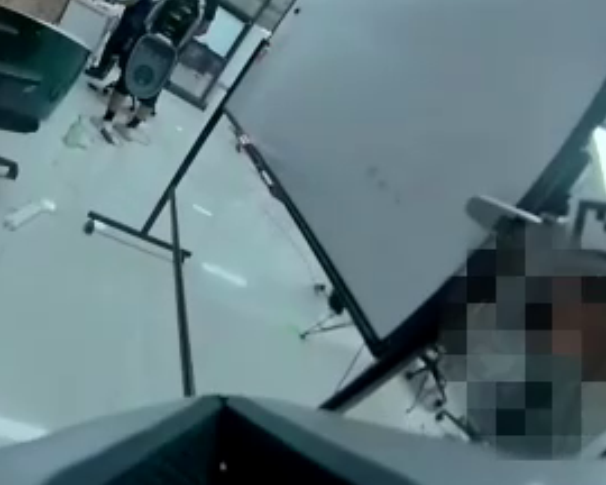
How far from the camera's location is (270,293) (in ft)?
6.51

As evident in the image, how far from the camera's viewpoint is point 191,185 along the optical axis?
7.880 ft

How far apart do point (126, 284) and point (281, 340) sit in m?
0.83

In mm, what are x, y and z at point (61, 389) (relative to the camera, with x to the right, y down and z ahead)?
(-634, 422, 727)

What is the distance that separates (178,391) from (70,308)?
0.46 metres

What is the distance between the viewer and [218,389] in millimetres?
1172

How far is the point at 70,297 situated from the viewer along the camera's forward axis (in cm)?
96.3

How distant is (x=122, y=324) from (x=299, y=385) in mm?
859

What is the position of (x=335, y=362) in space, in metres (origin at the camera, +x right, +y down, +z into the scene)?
(0.197, 0.664, 1.887)

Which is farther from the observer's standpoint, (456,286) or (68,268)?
(68,268)

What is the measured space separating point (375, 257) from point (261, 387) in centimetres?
108.5

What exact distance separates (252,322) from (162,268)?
0.52 metres

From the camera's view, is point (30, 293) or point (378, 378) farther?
point (30, 293)

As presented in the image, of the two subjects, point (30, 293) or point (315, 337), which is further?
point (315, 337)

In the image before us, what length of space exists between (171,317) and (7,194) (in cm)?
88.3

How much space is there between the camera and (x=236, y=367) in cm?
133.1

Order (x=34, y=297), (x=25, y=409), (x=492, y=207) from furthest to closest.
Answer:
(x=34, y=297) → (x=25, y=409) → (x=492, y=207)

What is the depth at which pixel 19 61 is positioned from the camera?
1201 millimetres

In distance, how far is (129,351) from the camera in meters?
1.00

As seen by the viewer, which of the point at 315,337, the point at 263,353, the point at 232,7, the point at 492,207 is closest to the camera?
the point at 492,207

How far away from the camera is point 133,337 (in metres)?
1.05

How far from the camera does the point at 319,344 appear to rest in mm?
1920

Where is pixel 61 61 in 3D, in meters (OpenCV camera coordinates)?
(-1.231, -0.996, 1.359)
